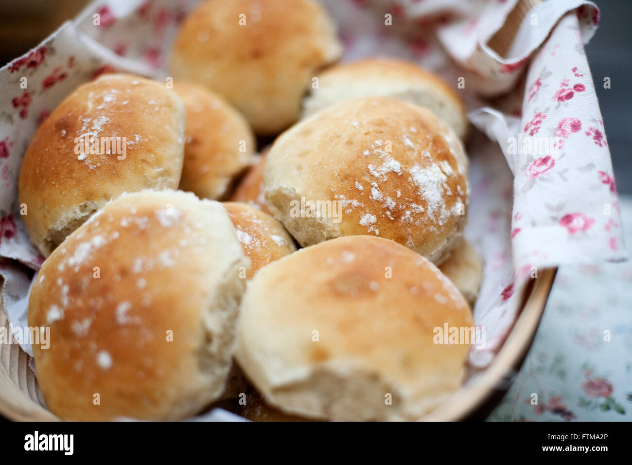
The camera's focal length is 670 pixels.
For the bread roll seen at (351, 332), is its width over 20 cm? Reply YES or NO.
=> NO
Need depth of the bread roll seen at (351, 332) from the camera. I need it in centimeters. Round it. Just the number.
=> 24
